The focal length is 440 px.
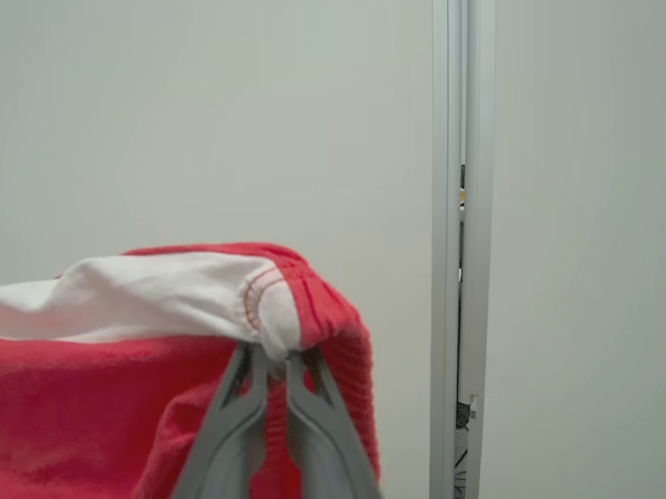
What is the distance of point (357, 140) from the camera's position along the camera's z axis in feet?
2.20

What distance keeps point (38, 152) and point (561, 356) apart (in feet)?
3.30

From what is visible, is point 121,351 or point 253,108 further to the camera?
point 253,108

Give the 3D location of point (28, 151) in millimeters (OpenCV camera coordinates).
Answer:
(-637, -211, 861)

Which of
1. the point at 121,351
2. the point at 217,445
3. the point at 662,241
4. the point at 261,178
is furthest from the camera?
the point at 261,178

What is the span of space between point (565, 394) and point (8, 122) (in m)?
1.13

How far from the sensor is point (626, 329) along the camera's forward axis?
0.57 m

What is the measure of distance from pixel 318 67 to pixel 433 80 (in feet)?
0.56

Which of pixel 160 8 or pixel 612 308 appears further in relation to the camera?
pixel 160 8

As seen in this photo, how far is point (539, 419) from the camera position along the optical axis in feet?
1.96

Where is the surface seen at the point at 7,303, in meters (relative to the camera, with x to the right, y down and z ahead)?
(-0.105, 0.017, 0.126)

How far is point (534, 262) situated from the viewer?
603mm

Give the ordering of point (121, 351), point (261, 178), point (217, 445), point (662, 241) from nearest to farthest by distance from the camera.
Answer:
point (217, 445)
point (121, 351)
point (662, 241)
point (261, 178)

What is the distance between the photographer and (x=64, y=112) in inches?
33.13

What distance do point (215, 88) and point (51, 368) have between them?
2.328ft

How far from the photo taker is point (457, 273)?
0.63 meters

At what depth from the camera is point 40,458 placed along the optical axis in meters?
0.11

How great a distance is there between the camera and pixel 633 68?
55.9 cm

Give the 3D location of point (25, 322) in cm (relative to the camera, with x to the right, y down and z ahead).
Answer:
(-9.7, 2.2, 12.4)

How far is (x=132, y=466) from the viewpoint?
4.25 inches

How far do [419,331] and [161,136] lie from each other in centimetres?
55.5

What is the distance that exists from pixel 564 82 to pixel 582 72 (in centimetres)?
2.0
